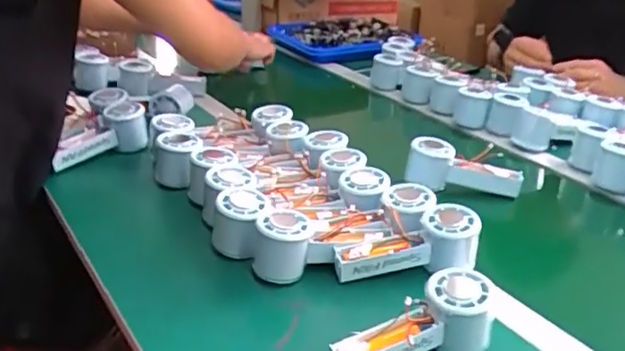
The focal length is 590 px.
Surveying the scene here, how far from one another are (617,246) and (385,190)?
1.375 ft

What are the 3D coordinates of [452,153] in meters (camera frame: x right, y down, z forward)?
(0.182, -0.029, 0.764)

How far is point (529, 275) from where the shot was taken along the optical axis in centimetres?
100.3

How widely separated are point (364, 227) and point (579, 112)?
0.532m

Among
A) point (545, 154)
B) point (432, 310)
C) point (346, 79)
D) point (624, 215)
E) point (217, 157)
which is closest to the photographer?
point (432, 310)

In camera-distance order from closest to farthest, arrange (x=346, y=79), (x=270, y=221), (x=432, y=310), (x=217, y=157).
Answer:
(x=432, y=310), (x=270, y=221), (x=217, y=157), (x=346, y=79)

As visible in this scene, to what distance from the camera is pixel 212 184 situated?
665 mm

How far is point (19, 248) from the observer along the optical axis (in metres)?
0.776

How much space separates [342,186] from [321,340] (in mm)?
204

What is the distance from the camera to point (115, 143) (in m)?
0.858

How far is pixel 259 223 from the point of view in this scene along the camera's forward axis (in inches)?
23.42

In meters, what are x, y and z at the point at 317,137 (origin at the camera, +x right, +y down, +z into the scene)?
(0.006, -0.050, 0.770)

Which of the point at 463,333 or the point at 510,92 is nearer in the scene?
the point at 463,333

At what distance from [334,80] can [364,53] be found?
9.2 centimetres

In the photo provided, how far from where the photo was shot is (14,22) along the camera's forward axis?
689 mm

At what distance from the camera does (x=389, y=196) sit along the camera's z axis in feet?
2.114

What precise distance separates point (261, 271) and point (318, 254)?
0.063 metres

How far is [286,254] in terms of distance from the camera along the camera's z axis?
586mm

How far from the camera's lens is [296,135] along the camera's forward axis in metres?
0.794

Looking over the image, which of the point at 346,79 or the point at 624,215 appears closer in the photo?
the point at 624,215

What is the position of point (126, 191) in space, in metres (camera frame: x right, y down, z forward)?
(-0.254, 0.022, 0.801)

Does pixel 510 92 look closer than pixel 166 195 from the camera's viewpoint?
No

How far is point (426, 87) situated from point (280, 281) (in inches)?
23.57
